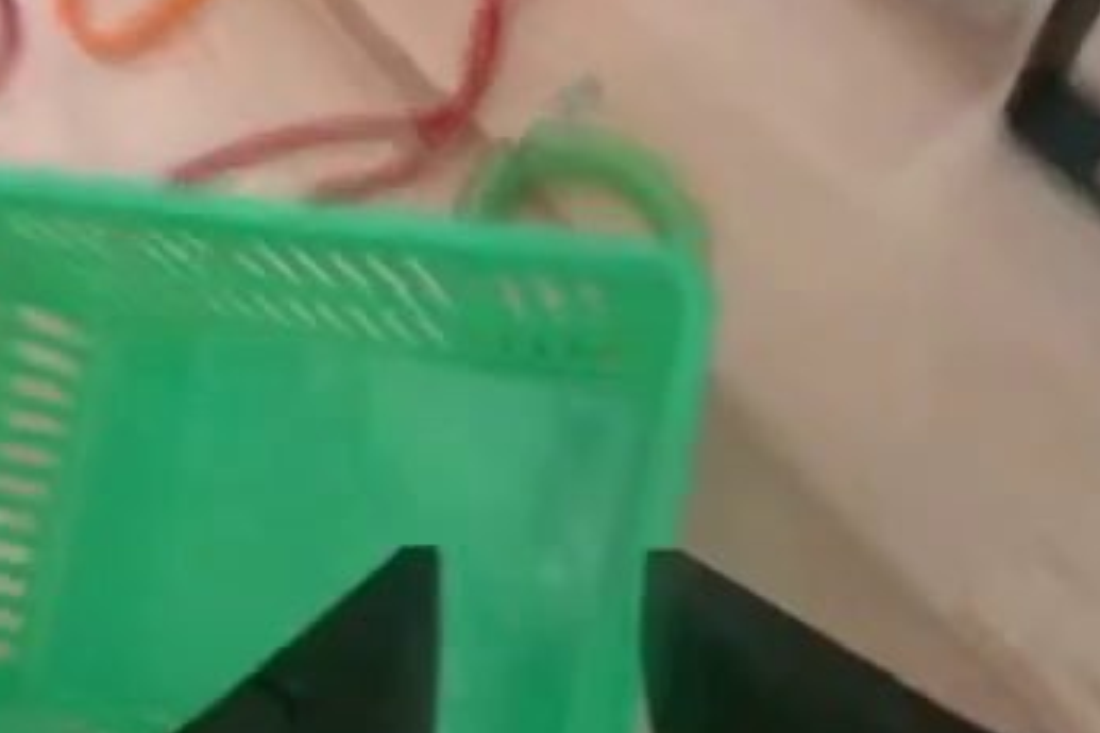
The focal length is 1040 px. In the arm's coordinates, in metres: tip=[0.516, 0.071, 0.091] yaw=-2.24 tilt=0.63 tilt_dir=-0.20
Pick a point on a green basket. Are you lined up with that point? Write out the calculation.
Green basket: at (189, 393)
Where the gripper would land if lowered straight down: (669, 600)
Offset right in the image ~ -0.102 m
Offset up in the image ~ 0.045 m
Image right, in the arm's axes = (cos(yaw), sin(yaw)) = (cos(-2.24), sin(-2.24)) = (-0.620, -0.784)
Image up, in the arm's axes = (-sin(yaw), cos(yaw)) = (0.784, -0.620)
Move = offset right * image right + offset up * image up = -0.102 * (-0.620, -0.784) + 0.045 * (0.784, -0.620) = (0.099, 0.052) m
New position = tip + move = (0.516, 0.071) + (0.099, 0.052) = (0.615, 0.123) m
Distance to move = sqrt(0.099**2 + 0.052**2) = 0.112 m
Lined up (within 0.02 m)? 0.112 >= 0.02, so no
